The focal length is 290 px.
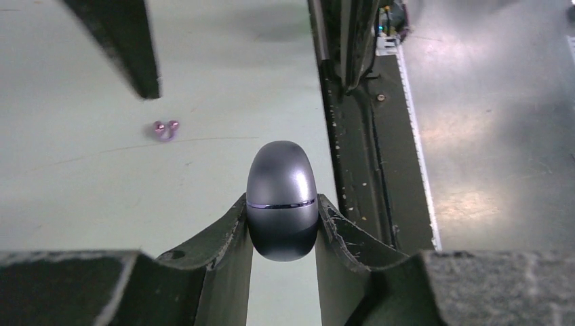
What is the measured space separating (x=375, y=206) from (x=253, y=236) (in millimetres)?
309

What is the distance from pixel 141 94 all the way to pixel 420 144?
1.269 ft

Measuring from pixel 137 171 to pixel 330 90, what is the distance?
10.70 inches

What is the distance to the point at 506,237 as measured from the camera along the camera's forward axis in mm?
414

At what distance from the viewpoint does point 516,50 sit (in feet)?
1.61

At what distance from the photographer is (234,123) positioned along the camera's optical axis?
0.38 metres

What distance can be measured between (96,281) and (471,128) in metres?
0.51

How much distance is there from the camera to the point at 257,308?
33.9 centimetres

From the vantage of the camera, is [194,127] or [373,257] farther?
[194,127]

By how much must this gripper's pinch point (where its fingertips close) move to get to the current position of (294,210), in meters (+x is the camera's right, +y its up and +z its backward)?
(0.003, 0.003, 0.048)

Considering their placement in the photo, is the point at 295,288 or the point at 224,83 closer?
the point at 295,288

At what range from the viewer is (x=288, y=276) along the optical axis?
353 mm

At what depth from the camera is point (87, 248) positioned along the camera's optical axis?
32.0 centimetres

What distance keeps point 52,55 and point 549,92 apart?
738 mm

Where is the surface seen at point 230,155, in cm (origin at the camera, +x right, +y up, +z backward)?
(-7.4, 1.0, -37.0)

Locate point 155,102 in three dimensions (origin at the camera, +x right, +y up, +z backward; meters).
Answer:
(-0.169, 0.076, -0.366)

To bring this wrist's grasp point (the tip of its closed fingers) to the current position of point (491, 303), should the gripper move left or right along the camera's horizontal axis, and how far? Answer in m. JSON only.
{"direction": "right", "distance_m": 0.023}

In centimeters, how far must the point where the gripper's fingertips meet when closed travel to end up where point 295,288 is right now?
24.2

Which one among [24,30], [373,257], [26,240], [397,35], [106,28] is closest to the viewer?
[373,257]

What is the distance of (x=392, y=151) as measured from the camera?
1.334 feet

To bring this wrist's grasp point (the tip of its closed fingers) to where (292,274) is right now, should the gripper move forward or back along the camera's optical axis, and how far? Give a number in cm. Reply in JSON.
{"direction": "forward", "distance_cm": 20.5}

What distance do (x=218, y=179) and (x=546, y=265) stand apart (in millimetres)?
348

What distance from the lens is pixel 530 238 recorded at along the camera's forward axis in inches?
16.58

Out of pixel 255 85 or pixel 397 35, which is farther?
pixel 397 35

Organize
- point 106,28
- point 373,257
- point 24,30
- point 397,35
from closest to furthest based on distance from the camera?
point 373,257
point 106,28
point 24,30
point 397,35

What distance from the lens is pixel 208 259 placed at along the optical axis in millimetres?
74

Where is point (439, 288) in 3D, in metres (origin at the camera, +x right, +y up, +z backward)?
(0.017, -0.014, -0.032)
